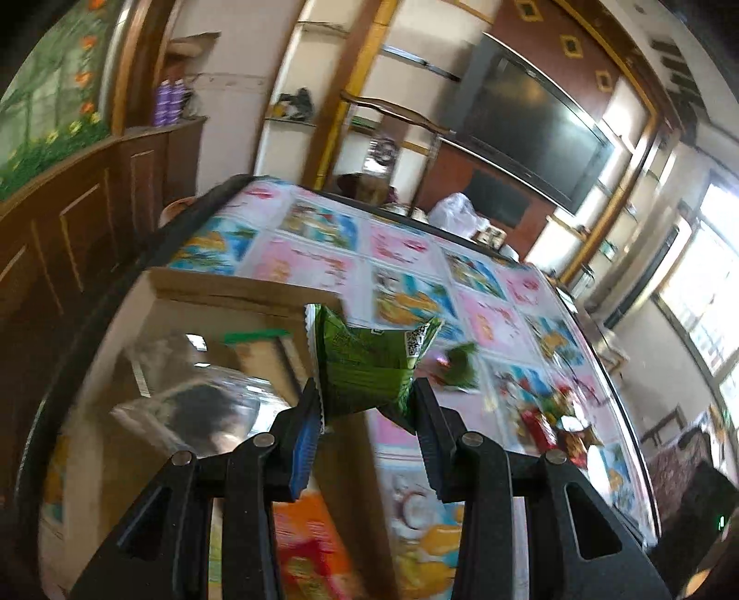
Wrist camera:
I need the depth offset of the surface at (176,303) relative to the surface at (337,477), please.
Around 5.3 centimetres
How far is the surface at (169,191) from where the picture was taken?
Around 104.5 centimetres
whats closer to the camera the surface at (593,314) or the surface at (233,253)
The surface at (233,253)
What's the camera's distance to the surface at (321,265)?
Around 37.1 centimetres
How far is the surface at (337,477) located from the surface at (593,314)?
Around 319.8 centimetres
I want to know how far the surface at (196,302) is from the camera.
Around 24.4 centimetres
